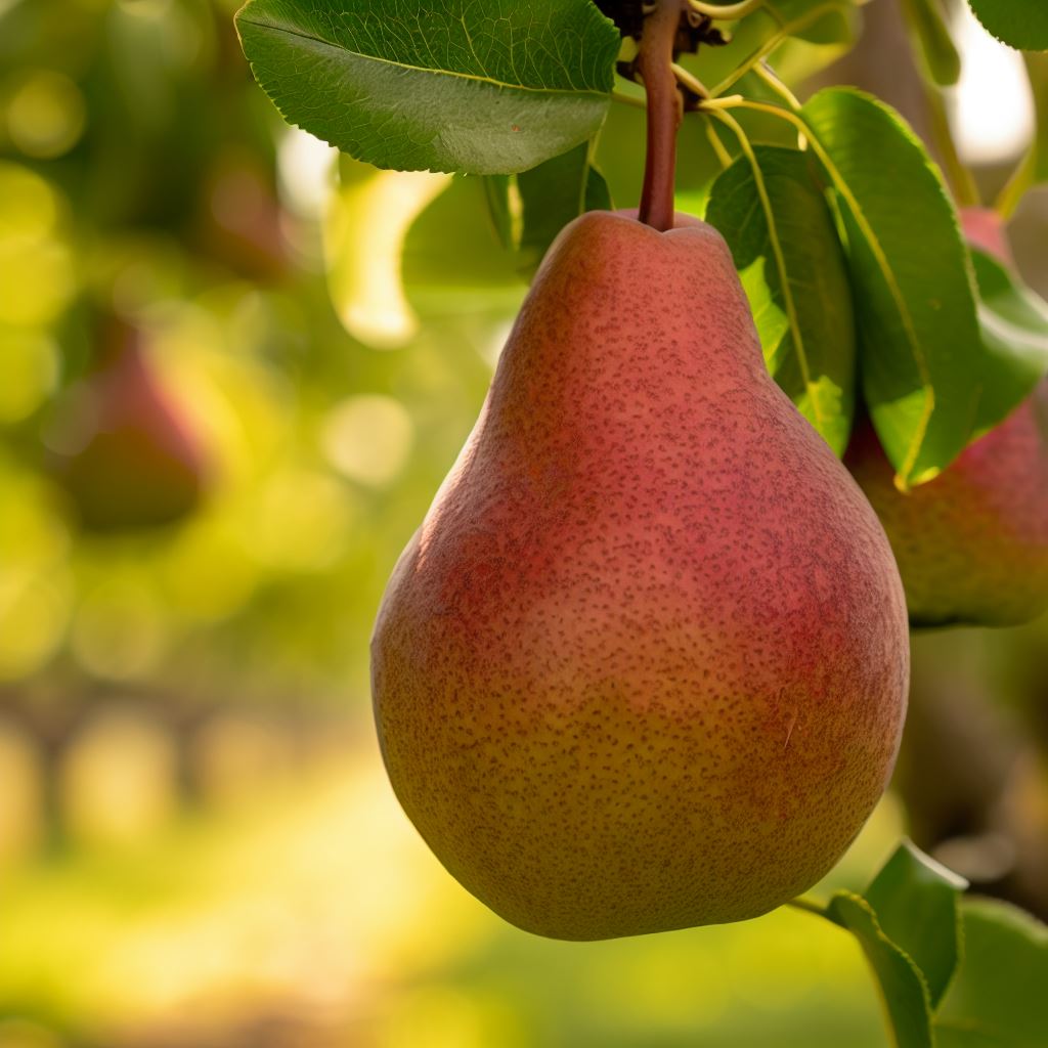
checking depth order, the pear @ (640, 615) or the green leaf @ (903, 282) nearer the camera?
From the camera's viewpoint, the closer of the pear @ (640, 615) and the green leaf @ (903, 282) is the pear.
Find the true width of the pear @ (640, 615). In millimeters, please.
The real width of the pear @ (640, 615) is roughly 69 mm.
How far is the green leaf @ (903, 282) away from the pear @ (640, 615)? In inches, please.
In the real scene, the green leaf @ (903, 282) and the pear @ (640, 615) are separated by 3.4 in, point to point.
